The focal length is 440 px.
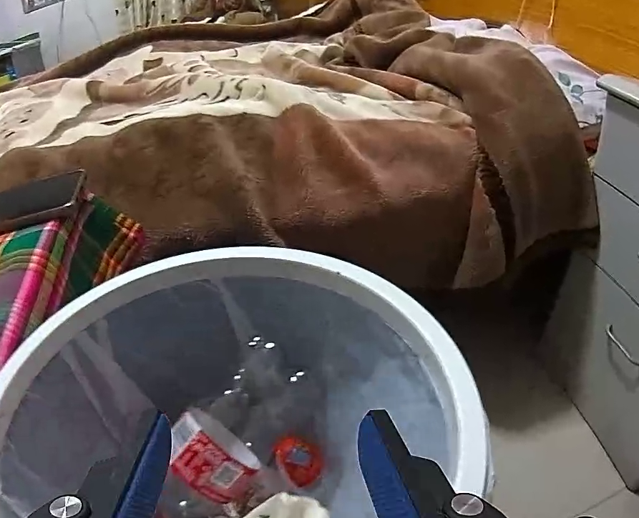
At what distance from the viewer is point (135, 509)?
0.238ft

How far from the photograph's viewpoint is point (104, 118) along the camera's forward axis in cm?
77.2

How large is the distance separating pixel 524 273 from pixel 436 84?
34.9 cm

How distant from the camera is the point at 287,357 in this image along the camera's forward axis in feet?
0.93

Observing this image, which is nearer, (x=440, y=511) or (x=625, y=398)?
(x=440, y=511)

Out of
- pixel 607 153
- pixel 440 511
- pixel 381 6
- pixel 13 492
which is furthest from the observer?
pixel 381 6

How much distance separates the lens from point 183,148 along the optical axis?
0.57 metres

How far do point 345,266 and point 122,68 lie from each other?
1.31 meters

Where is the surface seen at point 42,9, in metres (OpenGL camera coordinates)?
(-1.541, 1.560, -1.928)

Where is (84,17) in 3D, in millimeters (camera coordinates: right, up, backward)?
(-1301, 1485, -2048)

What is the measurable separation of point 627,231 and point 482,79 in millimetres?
315

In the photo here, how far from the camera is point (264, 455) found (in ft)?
0.80

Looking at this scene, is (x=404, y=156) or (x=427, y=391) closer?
(x=427, y=391)

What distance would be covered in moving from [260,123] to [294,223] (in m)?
0.16

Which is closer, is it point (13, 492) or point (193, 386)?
point (13, 492)

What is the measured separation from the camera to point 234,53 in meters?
1.16

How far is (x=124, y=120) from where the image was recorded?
0.71 metres

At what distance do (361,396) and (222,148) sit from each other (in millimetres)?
427

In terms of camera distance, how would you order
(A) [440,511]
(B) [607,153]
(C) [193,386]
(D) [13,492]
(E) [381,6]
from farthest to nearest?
(E) [381,6] > (B) [607,153] > (C) [193,386] > (D) [13,492] > (A) [440,511]

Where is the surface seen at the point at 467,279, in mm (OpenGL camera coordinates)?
(219, -25, -626)

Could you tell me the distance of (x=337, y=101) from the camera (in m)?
0.67

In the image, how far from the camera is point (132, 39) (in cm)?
132.4

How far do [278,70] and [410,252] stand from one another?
0.62 m
